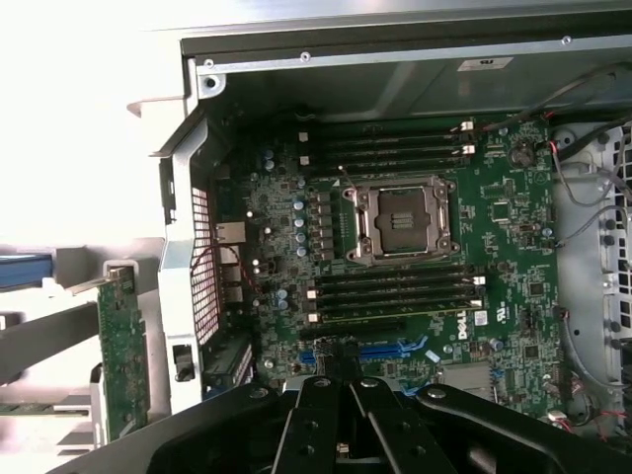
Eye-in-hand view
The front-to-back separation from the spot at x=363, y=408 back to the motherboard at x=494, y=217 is 25.4 cm.
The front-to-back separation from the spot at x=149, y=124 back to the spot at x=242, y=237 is 11.8 cm.
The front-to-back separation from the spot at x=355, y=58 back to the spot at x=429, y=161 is 14.8 cm.
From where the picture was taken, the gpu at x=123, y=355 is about 31.3 cm away.
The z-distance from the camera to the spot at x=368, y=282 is 35.1 cm.
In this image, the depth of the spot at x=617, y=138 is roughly 35.6 cm.
